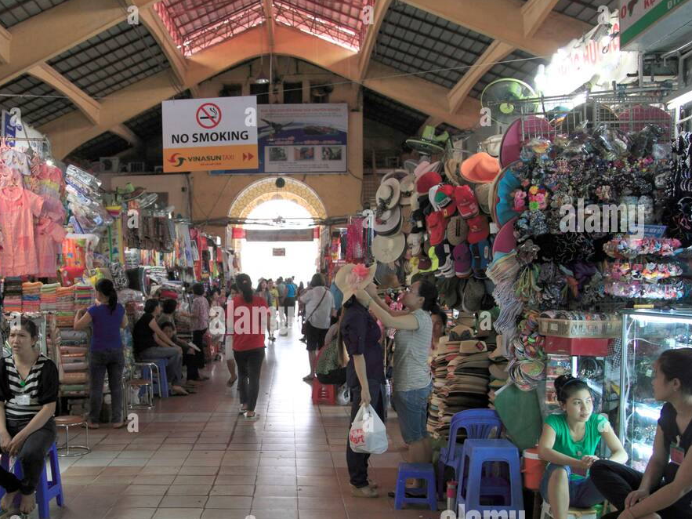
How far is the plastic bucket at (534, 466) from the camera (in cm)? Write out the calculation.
Edge pixels: (535, 446), (534, 491)
True size ≈ 23.3 cm
Size in the image = √((535 − 534)² + (491 − 446)²) = 45 px
Focal length ≈ 710 px
Depth = focal length × true size / size in the image = 710 × 23.3 / 45 = 367.6 cm
